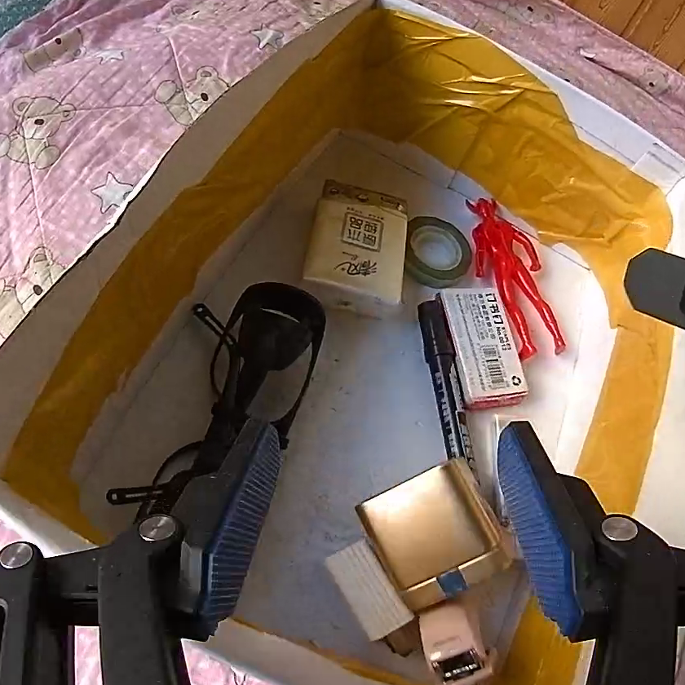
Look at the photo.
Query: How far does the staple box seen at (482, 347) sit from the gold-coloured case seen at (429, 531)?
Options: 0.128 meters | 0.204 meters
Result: 0.128 meters
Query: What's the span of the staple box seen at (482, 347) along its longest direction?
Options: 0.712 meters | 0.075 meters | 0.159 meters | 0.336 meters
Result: 0.075 meters
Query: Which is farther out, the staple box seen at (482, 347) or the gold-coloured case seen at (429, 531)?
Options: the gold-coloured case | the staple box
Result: the staple box
